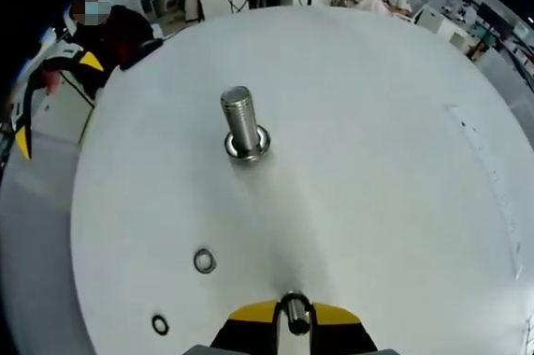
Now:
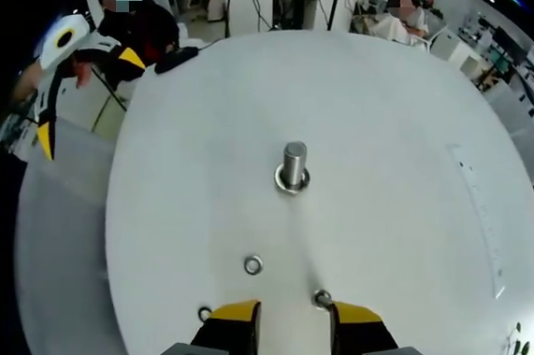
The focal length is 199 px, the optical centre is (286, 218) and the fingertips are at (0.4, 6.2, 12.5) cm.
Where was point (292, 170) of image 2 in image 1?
[240, 127]
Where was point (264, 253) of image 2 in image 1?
[217, 244]
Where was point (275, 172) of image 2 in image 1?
[227, 139]
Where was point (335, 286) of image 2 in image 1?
[317, 280]
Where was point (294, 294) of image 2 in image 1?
[259, 296]
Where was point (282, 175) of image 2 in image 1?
[234, 140]
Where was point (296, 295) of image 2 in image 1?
[263, 297]
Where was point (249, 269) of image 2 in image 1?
[200, 267]
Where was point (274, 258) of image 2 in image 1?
[230, 249]
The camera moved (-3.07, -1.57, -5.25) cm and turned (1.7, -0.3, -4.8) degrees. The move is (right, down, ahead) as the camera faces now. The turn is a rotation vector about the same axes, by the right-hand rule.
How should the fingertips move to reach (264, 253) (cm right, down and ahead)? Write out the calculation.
In image 1: (217, 244)
Lens distortion: small
With the camera's turn undone = (217, 244) rotated by (-1.7, 0.3, 4.8) degrees = (216, 244)
Shift in x = 216 - 264 = -48 px
Pixels from centre = 216 - 286 = -70 px
Depth = (focal length · move right - pixels from centre · move ahead) / shift = (199 · (-3.07) - (-70) · (-5.25)) / (-48) = (-610.93 - 367.5) / (-48) = -978.43 / (-48) = 20.4 cm
Right of the camera = (x - centre x) · depth / focal length = (264 - 286) · 20.4 / 199 = -2.3 cm
Down from the camera = (y - centre y) · depth / focal length = (253 - 218) · 20.4 / 199 = 3.6 cm
From the fingertips = (right, down, depth) - fingertips = (-2.3, 3.6, 20.4) - (0.4, 6.2, 12.5) = (-2.7, -2.6, 7.9) cm
Between the fingers? no
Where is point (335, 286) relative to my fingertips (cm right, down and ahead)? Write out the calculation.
In image 1: (317, 280)
Lens distortion: too large to triangulate
Estimated depth ≈ 18.8 cm
Right of the camera ≈ 4.9 cm
Down from the camera ≈ 6.9 cm
From the fingertips = (right, down, depth) - fingertips = (4.9, 6.9, 18.8) - (0.4, 6.2, 12.5) = (4.5, 0.7, 6.3) cm
Between the fingers? no
